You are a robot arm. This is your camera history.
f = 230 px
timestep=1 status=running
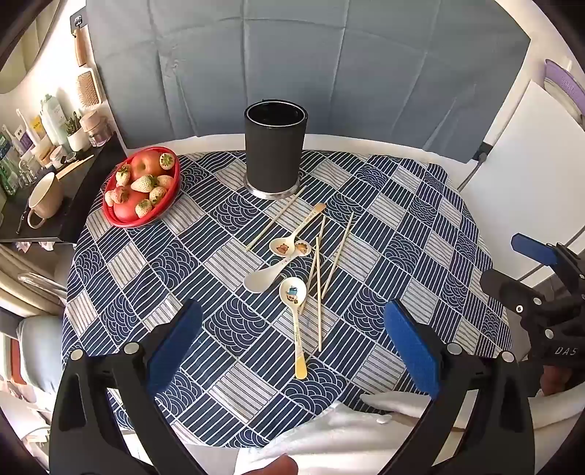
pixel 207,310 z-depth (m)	0.315
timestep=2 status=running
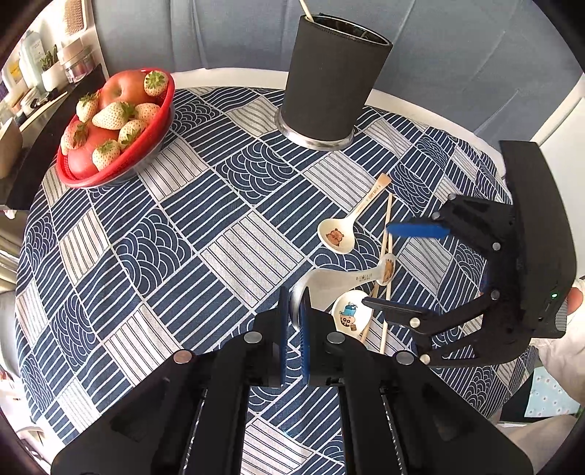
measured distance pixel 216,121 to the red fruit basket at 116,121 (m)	0.146
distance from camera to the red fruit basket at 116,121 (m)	0.151
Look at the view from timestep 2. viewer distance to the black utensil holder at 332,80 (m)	0.190
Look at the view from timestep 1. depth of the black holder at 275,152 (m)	0.361
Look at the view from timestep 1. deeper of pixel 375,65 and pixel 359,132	pixel 359,132
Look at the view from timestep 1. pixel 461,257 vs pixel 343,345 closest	pixel 343,345
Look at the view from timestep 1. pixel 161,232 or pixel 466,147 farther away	pixel 466,147
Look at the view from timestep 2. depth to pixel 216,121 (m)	0.271
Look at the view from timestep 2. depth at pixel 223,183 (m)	0.236
